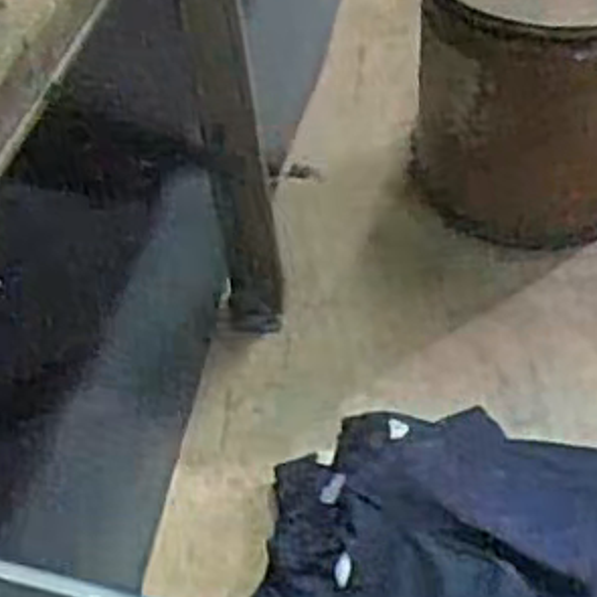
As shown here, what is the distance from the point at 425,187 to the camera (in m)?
1.751

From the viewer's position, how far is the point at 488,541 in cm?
134.6

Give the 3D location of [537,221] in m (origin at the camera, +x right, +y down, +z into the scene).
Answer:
(0.358, -0.118, 1.800)

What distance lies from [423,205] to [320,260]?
0.598ft

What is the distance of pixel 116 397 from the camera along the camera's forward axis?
5.491 ft

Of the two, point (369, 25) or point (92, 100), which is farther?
point (369, 25)

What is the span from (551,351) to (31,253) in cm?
72.0

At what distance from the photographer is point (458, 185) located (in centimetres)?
174.8

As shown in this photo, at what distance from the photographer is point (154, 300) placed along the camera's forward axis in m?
1.674

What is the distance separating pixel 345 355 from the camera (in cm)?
168.2

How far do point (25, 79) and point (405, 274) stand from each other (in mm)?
1025

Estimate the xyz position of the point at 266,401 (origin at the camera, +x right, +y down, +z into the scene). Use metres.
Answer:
(-0.045, 0.139, 1.594)

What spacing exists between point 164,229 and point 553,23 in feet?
1.951

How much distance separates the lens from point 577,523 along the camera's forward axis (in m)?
1.396

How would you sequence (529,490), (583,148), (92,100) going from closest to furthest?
(529,490)
(92,100)
(583,148)

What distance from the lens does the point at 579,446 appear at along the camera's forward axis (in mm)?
1527

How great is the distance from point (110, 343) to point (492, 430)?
1.795 ft

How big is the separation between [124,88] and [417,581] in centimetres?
73.7

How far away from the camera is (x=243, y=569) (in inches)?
58.08

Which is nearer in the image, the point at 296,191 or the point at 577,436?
the point at 577,436

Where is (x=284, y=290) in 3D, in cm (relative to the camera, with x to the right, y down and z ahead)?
(-2.2, -1.2, 171.9)

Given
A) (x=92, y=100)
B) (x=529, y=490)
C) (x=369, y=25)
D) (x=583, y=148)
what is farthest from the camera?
(x=369, y=25)

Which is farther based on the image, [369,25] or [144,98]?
[369,25]
